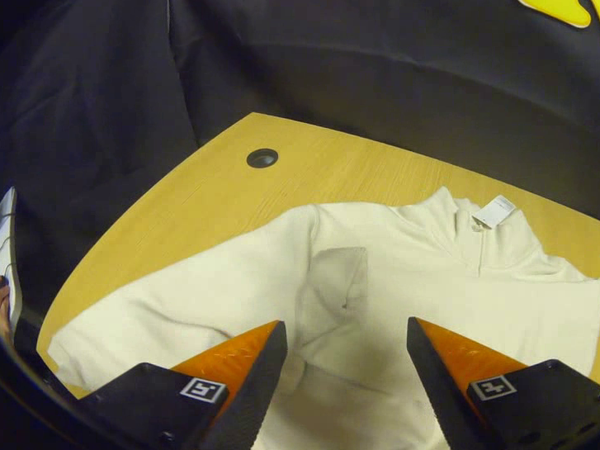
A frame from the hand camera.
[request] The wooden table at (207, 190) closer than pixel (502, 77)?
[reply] No.
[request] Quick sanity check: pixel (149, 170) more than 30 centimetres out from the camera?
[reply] Yes.
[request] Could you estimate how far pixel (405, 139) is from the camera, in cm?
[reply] 42.4 centimetres.
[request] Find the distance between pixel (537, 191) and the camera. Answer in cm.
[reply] 34.3 centimetres.
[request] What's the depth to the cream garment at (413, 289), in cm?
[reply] 26.0 centimetres.
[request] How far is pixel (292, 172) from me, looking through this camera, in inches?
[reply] 16.4 inches.
